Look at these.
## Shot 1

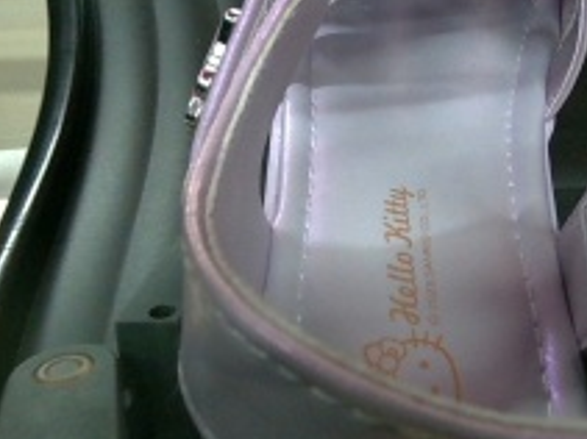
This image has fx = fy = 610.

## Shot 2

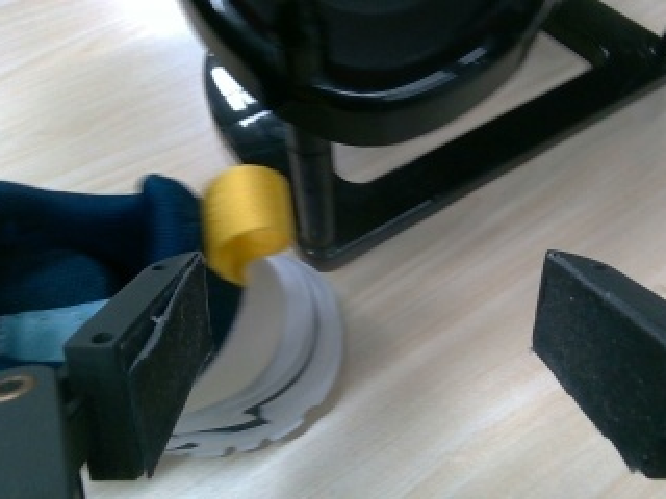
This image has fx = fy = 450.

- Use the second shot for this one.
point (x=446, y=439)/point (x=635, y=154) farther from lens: point (x=635, y=154)
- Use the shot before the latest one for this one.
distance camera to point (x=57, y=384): 70 millimeters
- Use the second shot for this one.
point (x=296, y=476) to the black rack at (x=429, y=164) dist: 161 millimeters
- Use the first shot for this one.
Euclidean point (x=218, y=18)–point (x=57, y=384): 155 millimeters
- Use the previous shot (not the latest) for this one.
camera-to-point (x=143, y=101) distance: 180 millimeters
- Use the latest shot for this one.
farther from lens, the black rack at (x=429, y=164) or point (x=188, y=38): point (x=188, y=38)
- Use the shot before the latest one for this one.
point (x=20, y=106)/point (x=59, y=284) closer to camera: point (x=59, y=284)
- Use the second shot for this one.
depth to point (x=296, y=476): 175 millimeters
